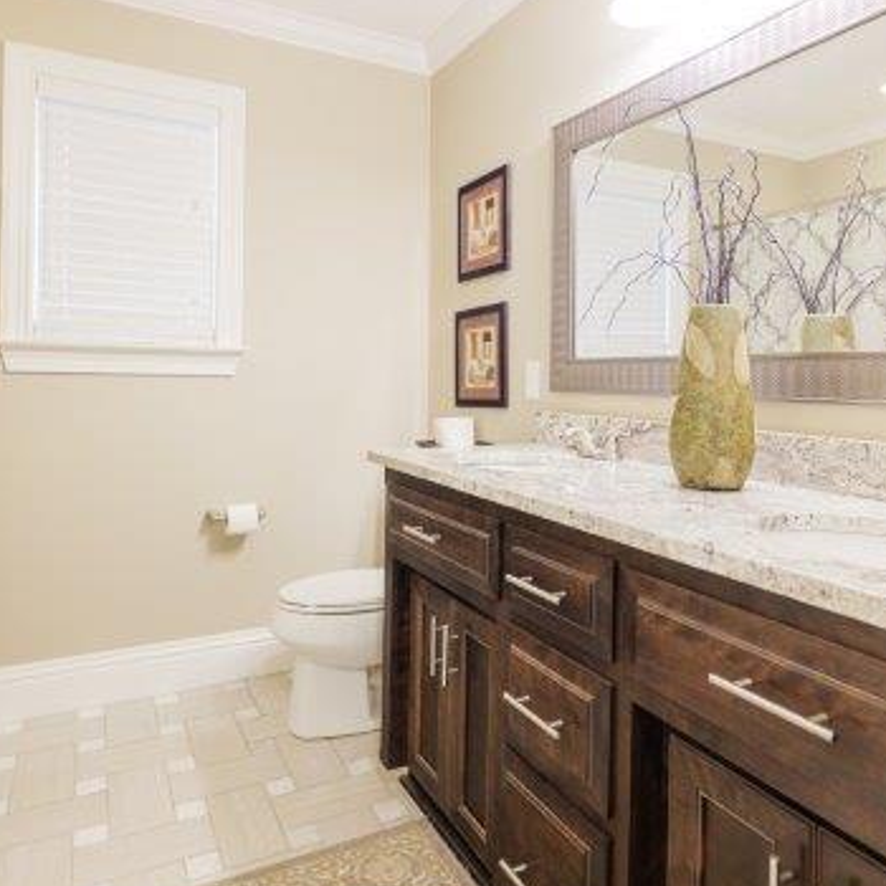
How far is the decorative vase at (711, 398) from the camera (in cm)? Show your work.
Edges: (712, 303), (711, 492)
Physical size ≈ 36.6 cm
Size in the image = √((712 - 711)² + (492 - 303)²) = 189 px
Focal length ≈ 710 px
Depth = focal length × physical size / size in the image = 710 × 36.6 / 189 = 137.5 cm
